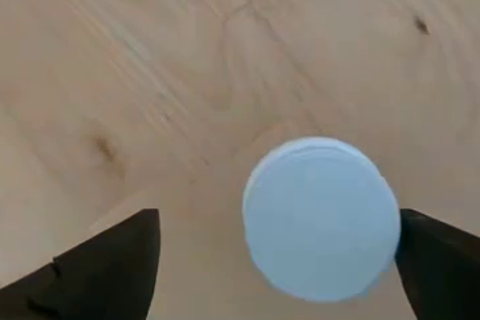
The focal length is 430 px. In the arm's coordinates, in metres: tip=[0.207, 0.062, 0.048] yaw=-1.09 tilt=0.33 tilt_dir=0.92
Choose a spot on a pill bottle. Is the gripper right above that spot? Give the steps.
Pill bottle: at (321, 219)
Where the gripper would land: (273, 225)
Error right in the image ≈ 0.012 m
Error up in the image ≈ 0.004 m
Image right, in the arm's axes = (cos(yaw), sin(yaw)) = (cos(-1.09), sin(-1.09)) = (0.462, -0.887)
Image up, in the arm's axes = (-sin(yaw), cos(yaw)) = (0.887, 0.462)
Move = error right × image right + error up × image up = 0.012 × (0.462, -0.887) + 0.004 × (0.887, 0.462) = (0.009, -0.009) m
Goal = tip + move = (0.207, 0.062) + (0.009, -0.009) = (0.216, 0.053) m
Length of the move = √(0.009² + (-0.009)²) = 0.013 m
Lined up (within 0.02 m)? 0.013 < 0.02, so yes
